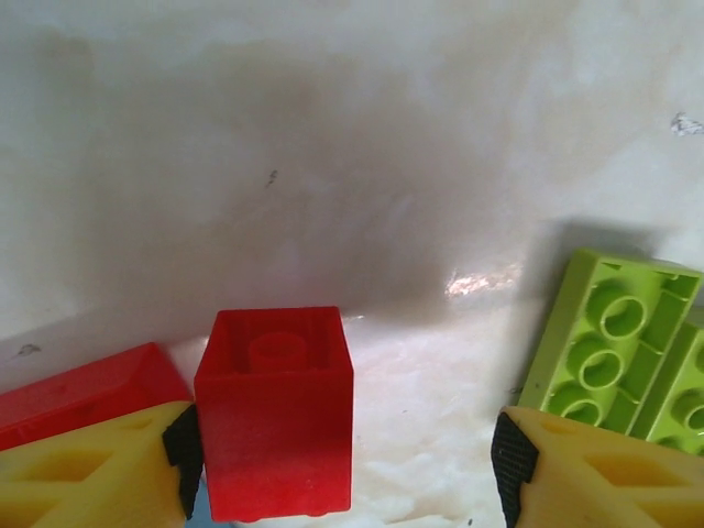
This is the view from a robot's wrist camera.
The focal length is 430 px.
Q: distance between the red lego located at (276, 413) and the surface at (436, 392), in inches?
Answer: ~2.3 inches.
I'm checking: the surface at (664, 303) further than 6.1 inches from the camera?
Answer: No.
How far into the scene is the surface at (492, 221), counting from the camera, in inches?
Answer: ~4.5 inches.
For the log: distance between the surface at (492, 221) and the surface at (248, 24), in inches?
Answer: ~2.9 inches.
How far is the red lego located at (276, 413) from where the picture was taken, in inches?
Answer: ~3.5 inches.
